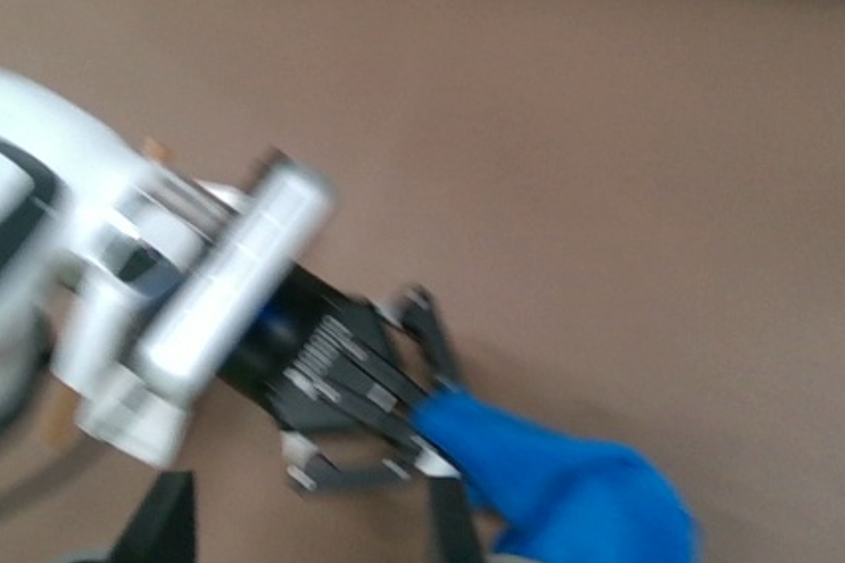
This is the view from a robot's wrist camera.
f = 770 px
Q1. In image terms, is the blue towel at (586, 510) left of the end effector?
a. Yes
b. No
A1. b

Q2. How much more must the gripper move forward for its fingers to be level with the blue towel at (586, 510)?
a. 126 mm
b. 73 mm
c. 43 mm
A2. a

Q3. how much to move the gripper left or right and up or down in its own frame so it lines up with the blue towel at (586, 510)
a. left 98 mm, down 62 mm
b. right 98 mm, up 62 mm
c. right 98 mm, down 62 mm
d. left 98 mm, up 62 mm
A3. c

